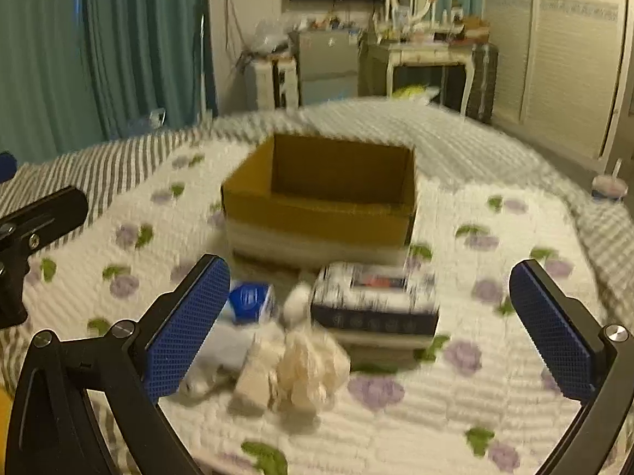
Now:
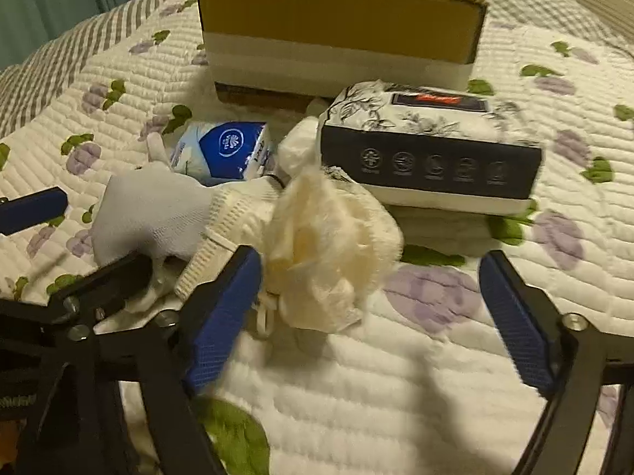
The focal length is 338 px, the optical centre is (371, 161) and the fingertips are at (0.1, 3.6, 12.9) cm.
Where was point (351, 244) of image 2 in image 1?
[322, 372]
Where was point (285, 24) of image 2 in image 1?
[283, 225]
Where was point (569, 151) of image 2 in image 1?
[486, 294]
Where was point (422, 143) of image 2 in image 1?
[365, 313]
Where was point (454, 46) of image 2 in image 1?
[394, 239]
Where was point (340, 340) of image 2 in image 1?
[322, 413]
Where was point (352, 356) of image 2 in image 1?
[329, 420]
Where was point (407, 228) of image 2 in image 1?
[363, 355]
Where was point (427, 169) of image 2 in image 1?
[369, 326]
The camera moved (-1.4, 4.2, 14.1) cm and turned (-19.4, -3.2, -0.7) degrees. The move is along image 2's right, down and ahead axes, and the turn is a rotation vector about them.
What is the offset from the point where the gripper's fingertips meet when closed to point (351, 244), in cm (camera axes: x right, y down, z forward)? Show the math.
Match in image 1: (322, 372)
Lens distortion: too large to triangulate
Depth by eye: about 10.8 cm
Right of the camera = (x - centre x) * depth / focal length = (351 - 371) * 10.8 / 338 = -0.6 cm
Down from the camera = (y - centre y) * depth / focal length = (244 - 161) * 10.8 / 338 = 2.7 cm
From the fingertips = (right, down, depth) - fingertips = (-0.6, 2.7, 10.8) - (0.1, 3.6, 12.9) = (-0.7, -0.9, -2.1) cm
Between the fingers? maybe
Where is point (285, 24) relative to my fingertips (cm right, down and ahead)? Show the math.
Match in image 1: (283, 225)
Lens distortion: too large to triangulate
Depth by eye: about 21.9 cm
Right of the camera: about -6.1 cm
Down from the camera: about -9.6 cm
From the fingertips = (right, down, depth) - fingertips = (-6.1, -9.6, 21.9) - (0.1, 3.6, 12.9) = (-6.2, -13.2, 9.0) cm
Between the fingers? no
